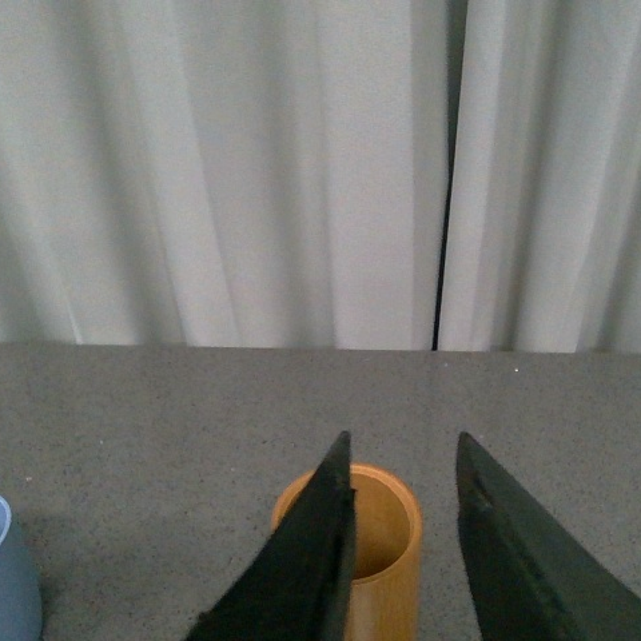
Quick check: fingertips to the holder located at (382, 526), along the approach axis, how far, in centimeters? Roughly is fine. Format: JSON
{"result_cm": 14}

For alignment with the holder located at (382, 526), how much vertical motion in the tool frame does the gripper need, in centimeters? Roughly is fine. Format: JSON Positive means up.
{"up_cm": -20}

